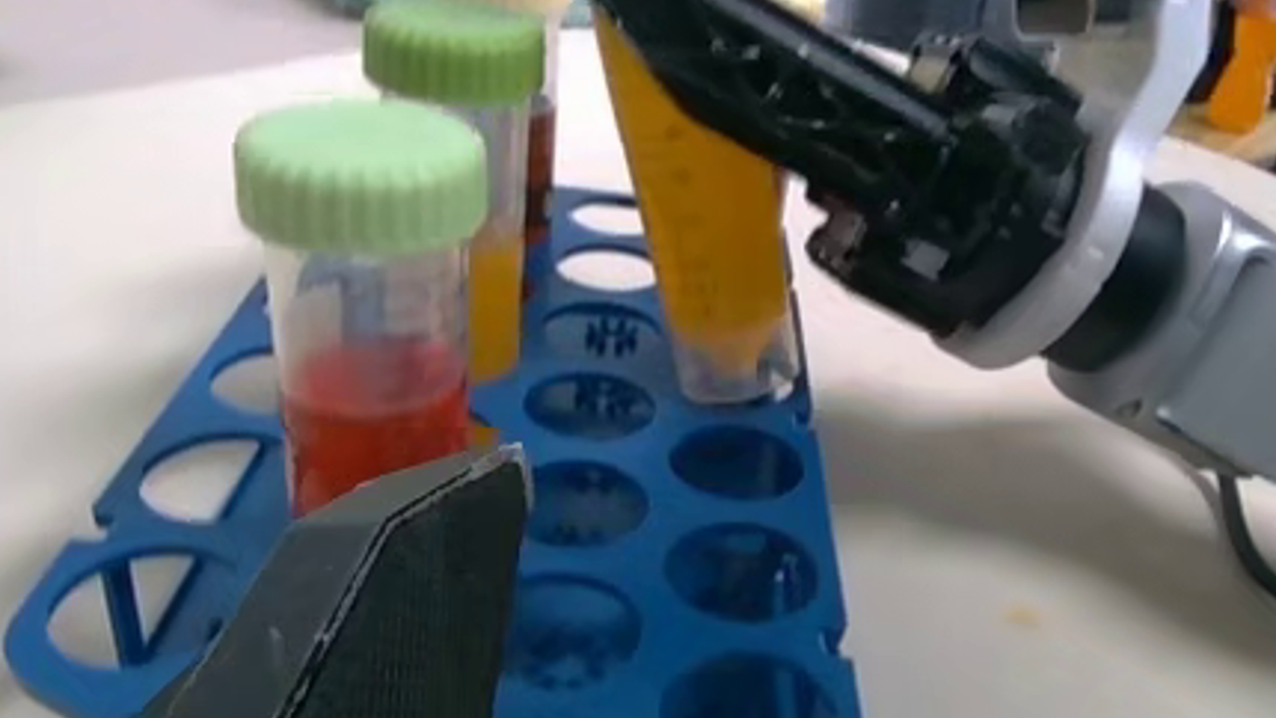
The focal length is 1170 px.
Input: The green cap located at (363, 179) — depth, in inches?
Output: 6.1
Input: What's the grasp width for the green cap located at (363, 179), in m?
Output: 0.033
